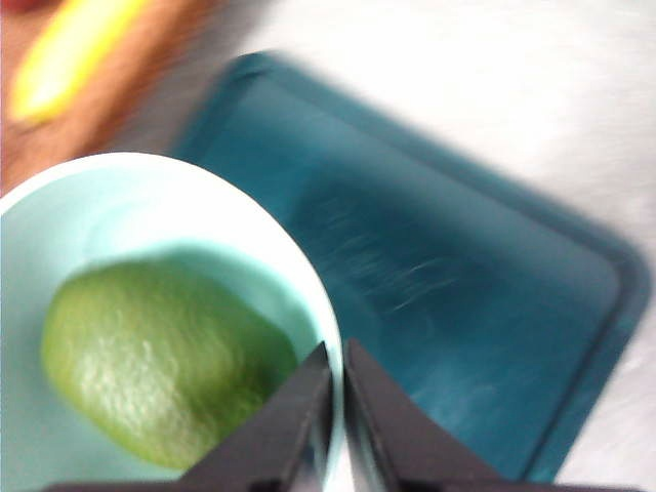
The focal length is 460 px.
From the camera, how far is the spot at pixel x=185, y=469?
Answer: 0.128 m
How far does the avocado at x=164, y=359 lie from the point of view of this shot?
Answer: 0.127 m
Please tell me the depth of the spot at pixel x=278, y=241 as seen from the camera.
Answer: 0.123 m
